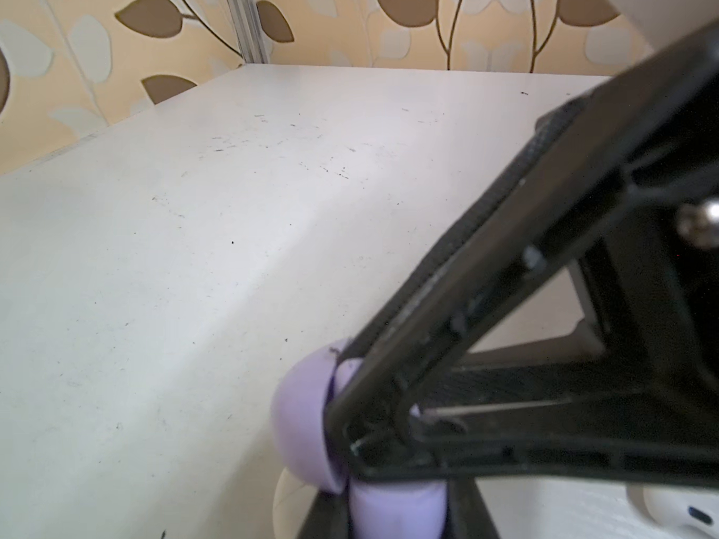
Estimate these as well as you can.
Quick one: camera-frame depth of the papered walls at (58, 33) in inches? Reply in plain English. The papered walls at (58, 33) sit about 19.0in away.
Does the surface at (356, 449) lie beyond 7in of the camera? nope
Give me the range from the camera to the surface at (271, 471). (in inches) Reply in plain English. Its depth is about 6.2in.
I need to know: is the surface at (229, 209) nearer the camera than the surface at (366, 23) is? yep
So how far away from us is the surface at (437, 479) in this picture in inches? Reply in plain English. Roughly 2.6in.
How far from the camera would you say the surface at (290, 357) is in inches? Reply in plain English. Depth: 7.8in.
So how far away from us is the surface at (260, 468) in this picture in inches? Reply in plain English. The depth is 6.2in.
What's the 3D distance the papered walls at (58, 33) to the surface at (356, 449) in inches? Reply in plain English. roughly 25.0in
